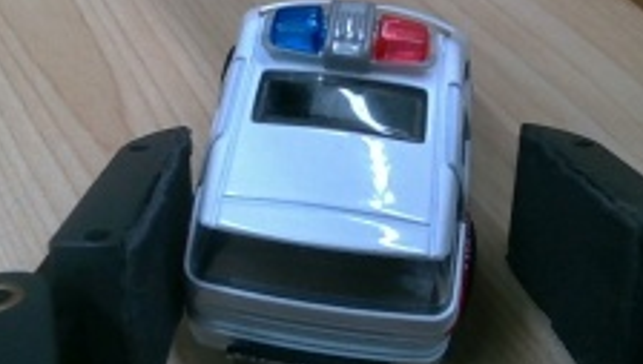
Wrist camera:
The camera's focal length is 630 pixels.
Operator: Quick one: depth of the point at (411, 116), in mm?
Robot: Roughly 76 millimeters.
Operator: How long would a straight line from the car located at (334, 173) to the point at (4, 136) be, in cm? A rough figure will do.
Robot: Just about 8 centimeters.
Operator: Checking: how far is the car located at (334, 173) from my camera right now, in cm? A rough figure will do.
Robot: Its depth is about 7 centimeters.
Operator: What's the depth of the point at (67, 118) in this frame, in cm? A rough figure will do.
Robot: I'd estimate 12 centimeters.
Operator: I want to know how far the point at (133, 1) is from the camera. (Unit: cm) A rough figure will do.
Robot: That's 13 centimeters.
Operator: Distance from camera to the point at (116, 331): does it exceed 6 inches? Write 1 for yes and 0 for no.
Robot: 0
